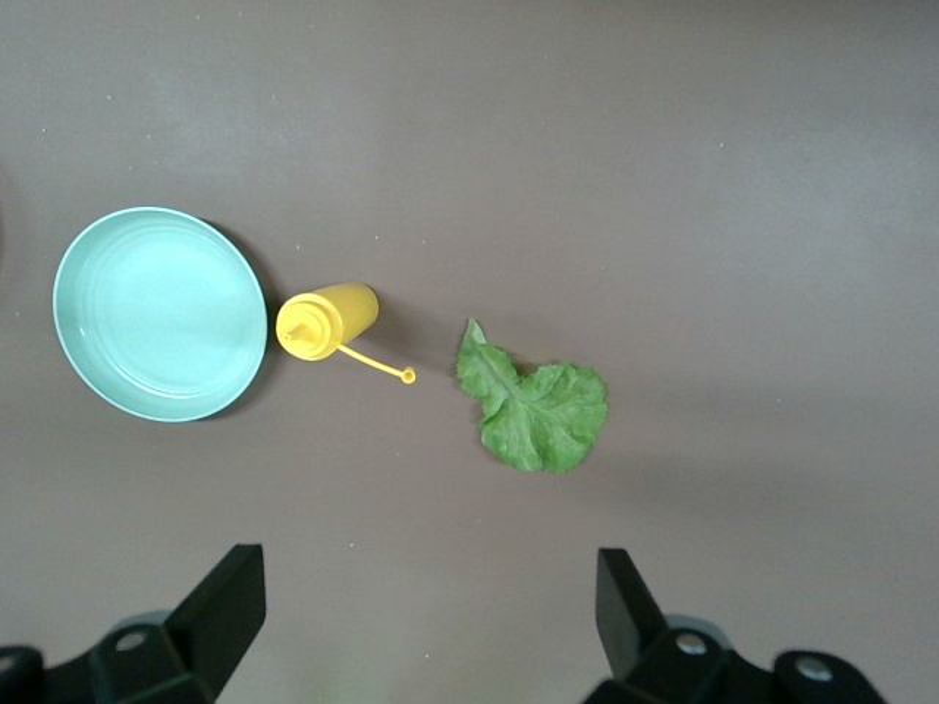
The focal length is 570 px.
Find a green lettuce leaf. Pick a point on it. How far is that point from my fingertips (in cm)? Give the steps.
Where the fingertips would meet: at (435, 561), depth: about 16.4 cm
Green lettuce leaf: at (543, 421), depth: about 54.1 cm
Ahead = object depth - fingertip depth = 54.1 - 16.4 = 37.7 cm
Right of the fingertips: about 7.8 cm
Down from the fingertips: about 0.4 cm
Straight-line distance = sqrt(ahead^2 + right^2 + down^2) = sqrt(37.7^2 + 7.8^2 + 0.4^2) = 38.5 cm
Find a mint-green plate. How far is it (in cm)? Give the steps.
Location: (157, 301)
Edges: (80, 235), (240, 394)
Size in pixels = sqrt((240 - 80)^2 + (394 - 235)^2) = 226 px
Physical size: about 19.9 cm
Distance from the camera = focal length * physical size / size in pixels = 570 * 19.9 / 226 = 50.2 cm
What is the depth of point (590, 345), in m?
0.536
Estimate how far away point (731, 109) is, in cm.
49.1
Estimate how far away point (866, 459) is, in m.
0.551
